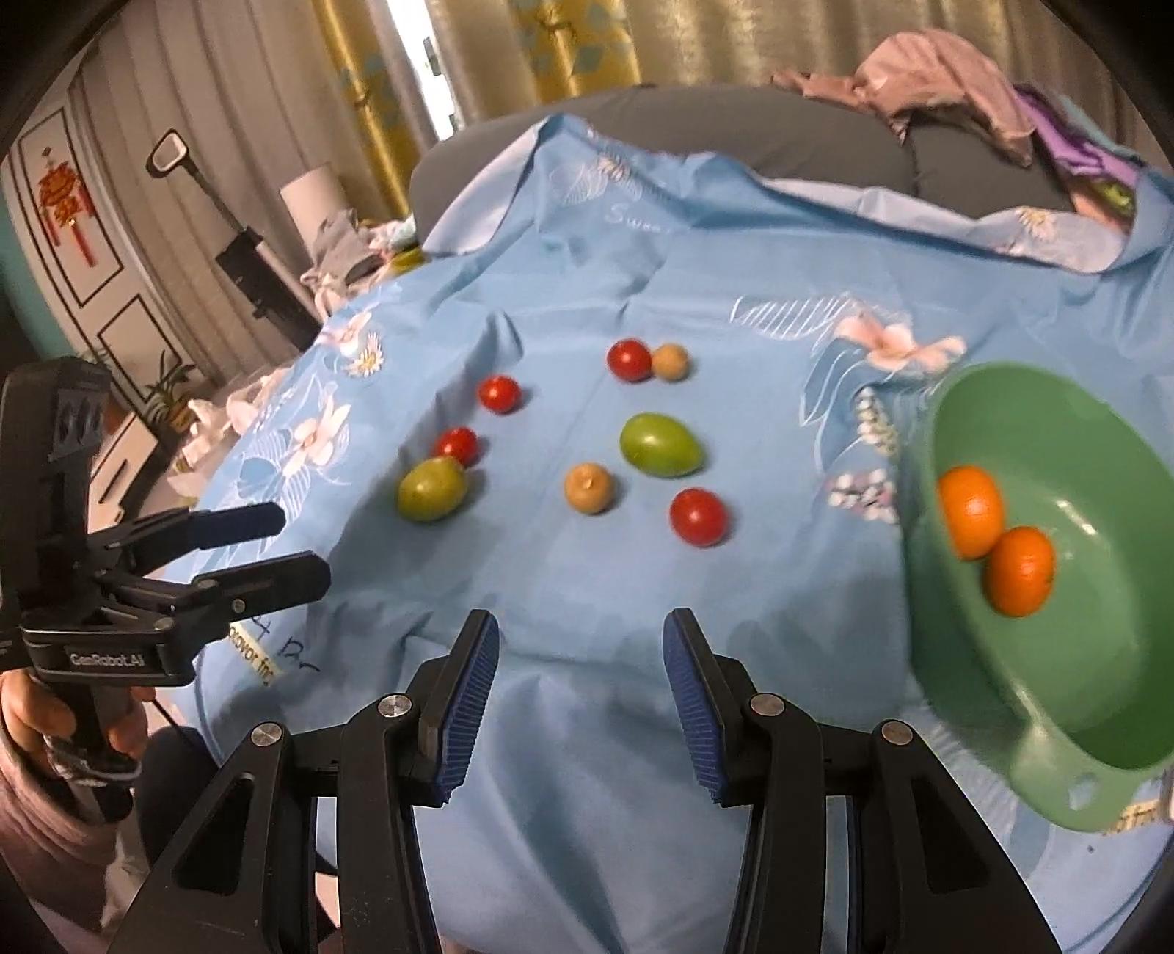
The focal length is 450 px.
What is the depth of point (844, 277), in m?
0.342
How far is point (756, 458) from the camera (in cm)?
24.2
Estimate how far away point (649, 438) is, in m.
0.235
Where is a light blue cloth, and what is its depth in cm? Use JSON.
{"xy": [580, 836], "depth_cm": 13.7}
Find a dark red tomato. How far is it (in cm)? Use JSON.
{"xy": [698, 518], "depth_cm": 20.4}
